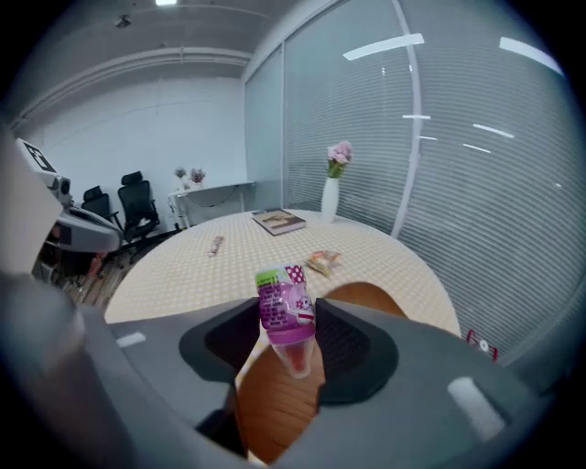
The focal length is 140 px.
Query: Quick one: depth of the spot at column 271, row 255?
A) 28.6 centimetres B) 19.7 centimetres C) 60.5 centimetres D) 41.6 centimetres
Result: D)
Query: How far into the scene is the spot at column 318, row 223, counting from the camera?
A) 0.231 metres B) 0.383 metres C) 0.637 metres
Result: C)
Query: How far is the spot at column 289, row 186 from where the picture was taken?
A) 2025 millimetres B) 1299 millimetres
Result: B)
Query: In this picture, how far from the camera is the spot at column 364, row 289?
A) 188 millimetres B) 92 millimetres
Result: A)
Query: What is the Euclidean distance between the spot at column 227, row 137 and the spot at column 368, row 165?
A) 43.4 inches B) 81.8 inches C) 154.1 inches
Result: B)
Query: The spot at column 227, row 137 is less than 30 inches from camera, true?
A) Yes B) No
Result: B)
